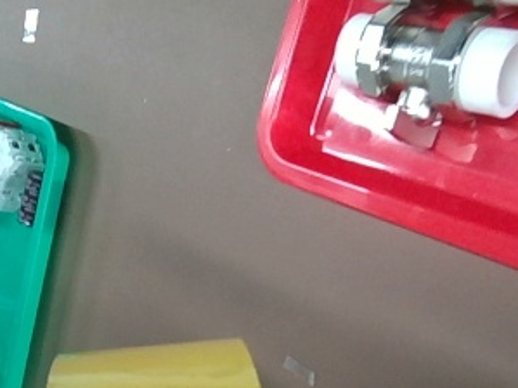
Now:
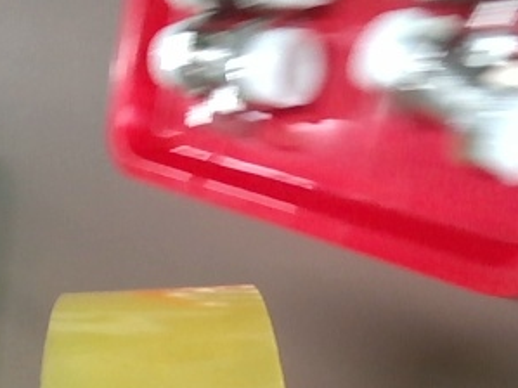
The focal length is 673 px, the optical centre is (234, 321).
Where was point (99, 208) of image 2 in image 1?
[224, 211]
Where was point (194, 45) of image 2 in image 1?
[382, 41]
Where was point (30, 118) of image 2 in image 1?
[149, 109]
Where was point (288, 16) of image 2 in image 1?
[498, 16]
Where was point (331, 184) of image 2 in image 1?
out of view
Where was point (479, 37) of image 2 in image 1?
out of view
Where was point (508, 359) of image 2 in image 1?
out of view
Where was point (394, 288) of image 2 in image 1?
out of view
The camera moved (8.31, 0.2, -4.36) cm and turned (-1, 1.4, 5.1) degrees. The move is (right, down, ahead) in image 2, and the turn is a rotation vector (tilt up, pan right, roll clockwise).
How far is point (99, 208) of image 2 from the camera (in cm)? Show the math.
Match in image 1: (224, 211)
Lens distortion: small
Without the rotation = (224, 211) rotated by (1, -1.4, -5.1) degrees = (197, 201)
Parallax in x = 197 − 99 = 98 px
Pixels from centre = 197 − 234 = -37 px
Depth = (focal length × move right − pixels from centre × move ahead) ÷ parallax = (673 × 8.31 − (-37) × (-4.36)) ÷ 98 = (5592.63 − 161.32) ÷ 98 = 5431.31 ÷ 98 = 55.4 cm
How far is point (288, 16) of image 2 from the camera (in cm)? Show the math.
Match in image 1: (498, 16)
Lens distortion: small
Without the rotation = (498, 16) rotated by (1, -1.4, -5.1) degrees = (453, -17)
Parallax in x = 453 − 288 = 165 px
Pixels from centre = 453 − 234 = 219 px
Depth = (focal length × move right − pixels from centre × move ahead) ÷ parallax = (673 × 8.31 − 219 × (-4.36)) ÷ 165 = (5592.63 − (-954.84)) ÷ 165 = 6547.47 ÷ 165 = 39.7 cm
